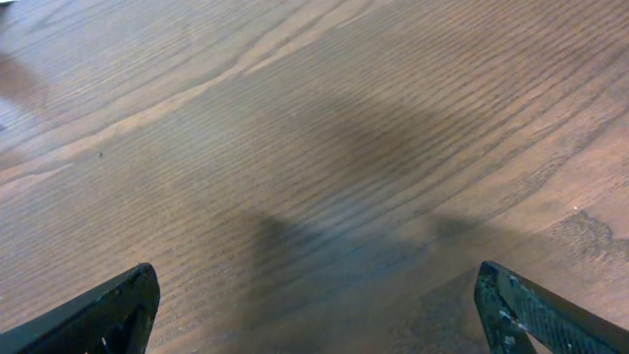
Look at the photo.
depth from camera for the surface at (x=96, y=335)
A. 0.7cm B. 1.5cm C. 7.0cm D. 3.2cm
C
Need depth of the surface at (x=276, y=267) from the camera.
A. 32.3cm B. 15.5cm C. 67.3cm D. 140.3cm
B
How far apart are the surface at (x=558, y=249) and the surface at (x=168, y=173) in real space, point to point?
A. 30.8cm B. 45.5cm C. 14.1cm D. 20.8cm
D
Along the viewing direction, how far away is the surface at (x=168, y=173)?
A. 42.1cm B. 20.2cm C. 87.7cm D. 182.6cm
B
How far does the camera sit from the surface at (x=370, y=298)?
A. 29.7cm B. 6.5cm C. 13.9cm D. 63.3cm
C
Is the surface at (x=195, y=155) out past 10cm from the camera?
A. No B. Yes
B
